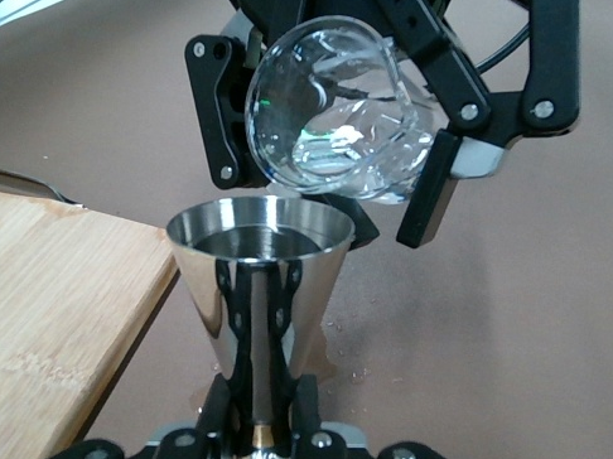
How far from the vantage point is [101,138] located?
0.34 metres

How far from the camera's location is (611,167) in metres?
0.41

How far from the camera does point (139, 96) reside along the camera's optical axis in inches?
15.48

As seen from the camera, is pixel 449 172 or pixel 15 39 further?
pixel 15 39

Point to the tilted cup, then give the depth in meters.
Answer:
(339, 112), 0.170 meters

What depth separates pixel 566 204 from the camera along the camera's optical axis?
36.1 cm

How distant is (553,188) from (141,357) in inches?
12.54

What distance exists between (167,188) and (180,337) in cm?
11.5

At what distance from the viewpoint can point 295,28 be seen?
0.544 feet

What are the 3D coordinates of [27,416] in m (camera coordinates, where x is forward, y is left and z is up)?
(0.177, 0.102, -0.069)

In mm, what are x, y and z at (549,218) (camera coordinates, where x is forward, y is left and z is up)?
(344, -170, 8)

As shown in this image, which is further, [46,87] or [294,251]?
[46,87]

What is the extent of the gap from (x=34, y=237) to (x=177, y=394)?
0.11 meters

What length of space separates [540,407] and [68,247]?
0.784ft

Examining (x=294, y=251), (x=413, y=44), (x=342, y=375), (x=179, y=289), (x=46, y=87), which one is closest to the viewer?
(x=294, y=251)

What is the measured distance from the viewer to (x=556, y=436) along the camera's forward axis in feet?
0.72

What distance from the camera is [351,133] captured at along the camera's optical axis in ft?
0.56

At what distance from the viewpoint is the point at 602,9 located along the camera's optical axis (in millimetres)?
835

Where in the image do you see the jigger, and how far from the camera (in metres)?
(259, 275), 0.104 metres
